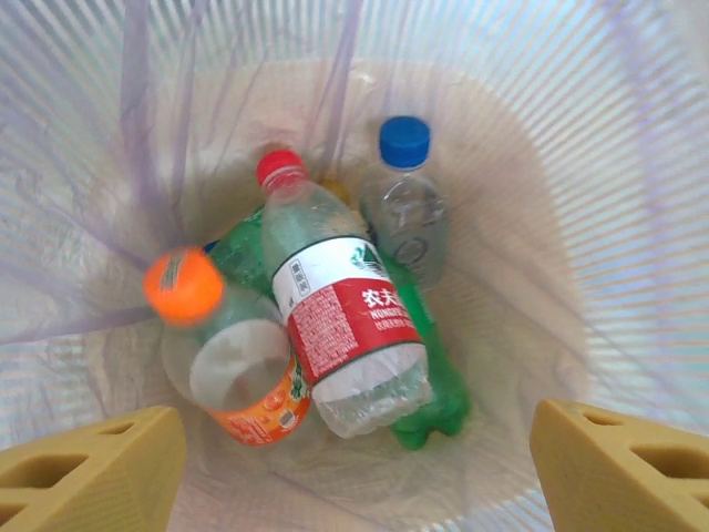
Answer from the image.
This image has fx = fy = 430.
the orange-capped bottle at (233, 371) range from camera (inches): 8
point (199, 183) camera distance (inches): 10
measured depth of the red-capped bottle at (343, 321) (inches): 8
